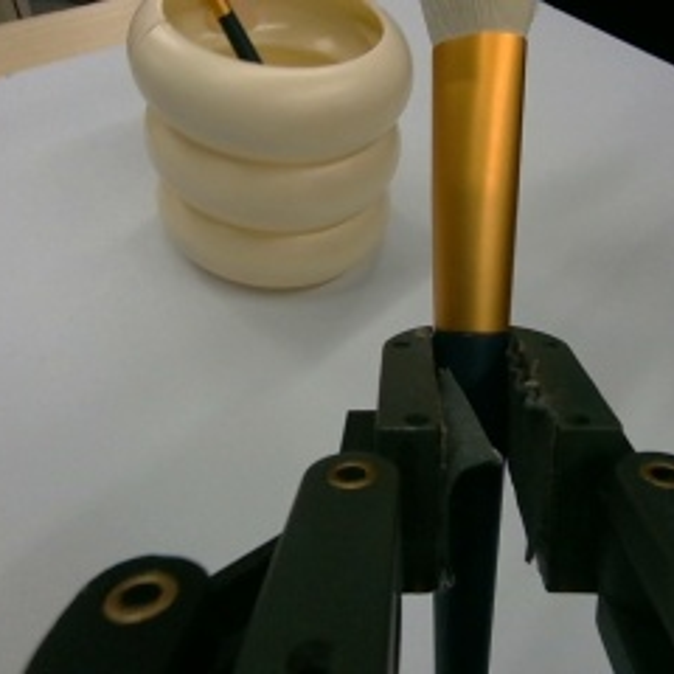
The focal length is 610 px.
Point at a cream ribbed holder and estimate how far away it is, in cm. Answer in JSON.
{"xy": [271, 133], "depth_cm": 20.2}
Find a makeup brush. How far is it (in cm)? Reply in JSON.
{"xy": [245, 43], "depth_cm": 23.7}
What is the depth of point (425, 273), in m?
0.291
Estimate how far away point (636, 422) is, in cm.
25.7
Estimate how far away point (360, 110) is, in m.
0.211
